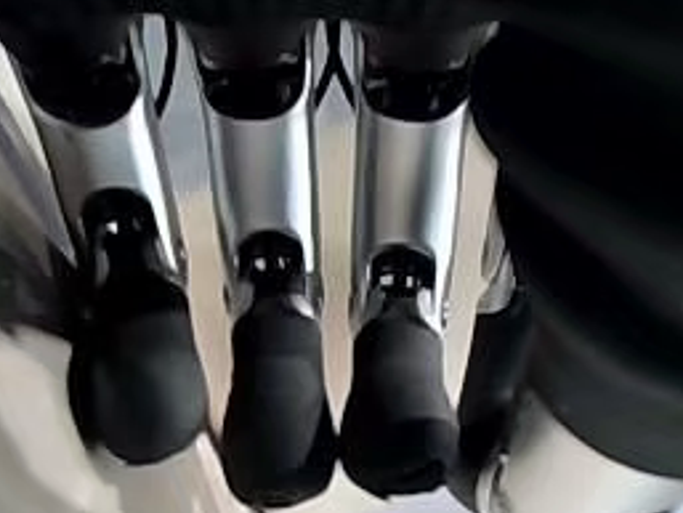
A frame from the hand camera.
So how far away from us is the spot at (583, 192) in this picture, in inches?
2.4 inches
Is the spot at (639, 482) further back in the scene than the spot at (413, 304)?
no
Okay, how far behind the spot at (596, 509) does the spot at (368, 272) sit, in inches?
2.0 inches
